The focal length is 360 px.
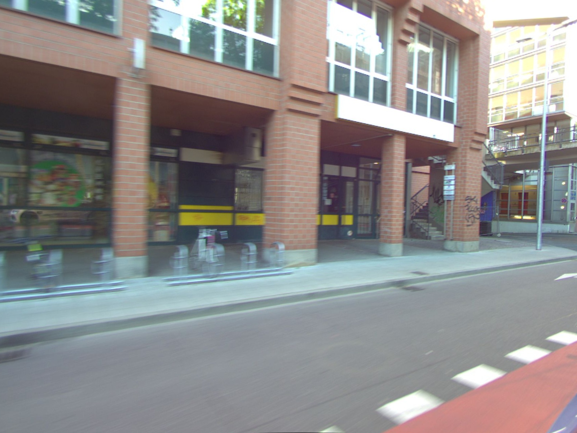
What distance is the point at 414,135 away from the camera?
1121 centimetres

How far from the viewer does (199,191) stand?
11.7m

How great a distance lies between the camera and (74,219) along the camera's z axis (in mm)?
12369

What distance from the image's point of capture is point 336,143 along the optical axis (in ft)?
42.3

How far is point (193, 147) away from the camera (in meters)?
11.5

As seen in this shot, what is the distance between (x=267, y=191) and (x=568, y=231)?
28.4 meters

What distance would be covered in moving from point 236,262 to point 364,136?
19.2 ft

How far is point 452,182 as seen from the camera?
12.6 m

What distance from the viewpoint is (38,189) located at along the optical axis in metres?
9.54

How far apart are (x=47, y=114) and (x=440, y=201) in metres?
15.7

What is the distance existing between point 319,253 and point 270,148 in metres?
3.54

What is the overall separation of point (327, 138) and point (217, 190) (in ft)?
13.3

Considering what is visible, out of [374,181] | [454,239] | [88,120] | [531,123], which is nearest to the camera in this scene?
[88,120]

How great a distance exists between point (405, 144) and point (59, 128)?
10659mm

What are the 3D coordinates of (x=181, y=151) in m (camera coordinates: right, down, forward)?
(-3.34, -1.98, 11.40)

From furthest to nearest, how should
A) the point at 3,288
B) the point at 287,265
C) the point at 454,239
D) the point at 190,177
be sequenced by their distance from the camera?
the point at 454,239 → the point at 190,177 → the point at 287,265 → the point at 3,288

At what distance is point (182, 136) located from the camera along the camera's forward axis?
11.3m

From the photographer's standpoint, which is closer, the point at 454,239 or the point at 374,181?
the point at 454,239

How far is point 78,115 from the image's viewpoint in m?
9.91

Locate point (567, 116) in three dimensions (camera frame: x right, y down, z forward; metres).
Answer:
(21.93, -7.54, 27.21)

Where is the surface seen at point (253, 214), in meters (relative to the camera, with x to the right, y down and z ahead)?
(-1.23, -0.06, 12.76)

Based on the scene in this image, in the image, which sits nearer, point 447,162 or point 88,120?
point 88,120

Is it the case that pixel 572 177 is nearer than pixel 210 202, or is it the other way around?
pixel 210 202
